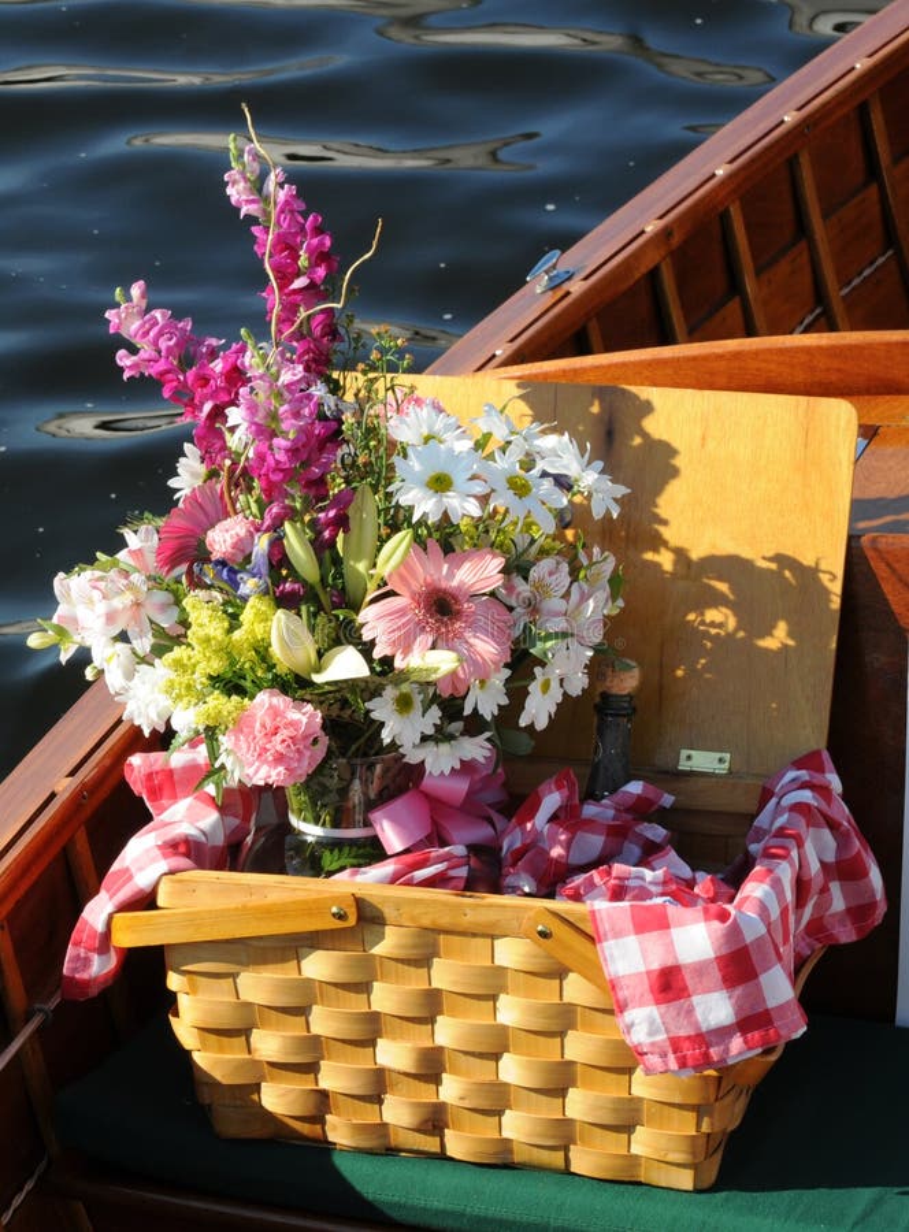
For a 80 centimetres opening, is the picnic basket at 508,964 narrow enough? Answer yes or no.
Answer: yes
Does the width of the flower bouquet exceed 90 centimetres? Answer yes or no.
Answer: no
What does the woven wicker basket at 422,1027 measure lengthwise?
Answer: 40 centimetres
